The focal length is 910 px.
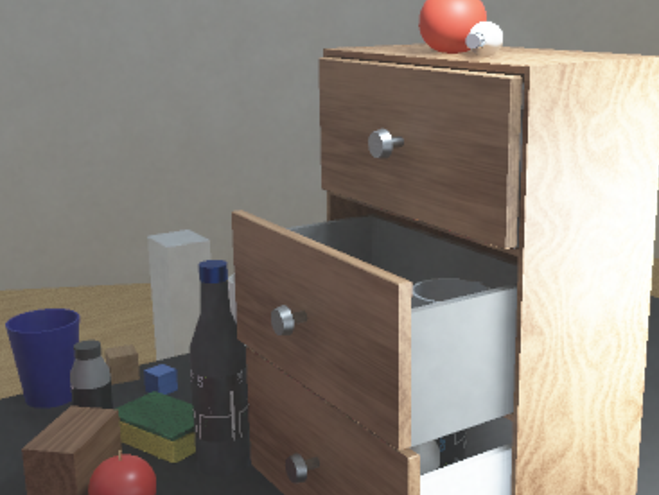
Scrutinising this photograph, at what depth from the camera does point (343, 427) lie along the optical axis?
0.808 m

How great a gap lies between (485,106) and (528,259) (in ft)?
0.422

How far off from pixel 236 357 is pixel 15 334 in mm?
333

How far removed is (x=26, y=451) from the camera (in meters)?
0.919

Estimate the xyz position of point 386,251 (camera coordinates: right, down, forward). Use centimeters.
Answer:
(6.3, 0.5, 98.4)

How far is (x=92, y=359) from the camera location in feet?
3.482

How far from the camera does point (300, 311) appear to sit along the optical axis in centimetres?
82.4

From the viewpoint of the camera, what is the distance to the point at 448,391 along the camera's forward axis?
734 millimetres

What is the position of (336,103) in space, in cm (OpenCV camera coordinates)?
(0.8, -14.6, 91.6)

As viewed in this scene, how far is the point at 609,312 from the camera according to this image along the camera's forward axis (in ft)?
2.629

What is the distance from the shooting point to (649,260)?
0.815 m

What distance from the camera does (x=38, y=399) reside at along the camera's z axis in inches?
45.90

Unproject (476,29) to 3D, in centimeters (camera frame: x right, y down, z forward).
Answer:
(12.8, -19.0, 78.3)

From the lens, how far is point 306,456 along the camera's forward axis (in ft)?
2.892
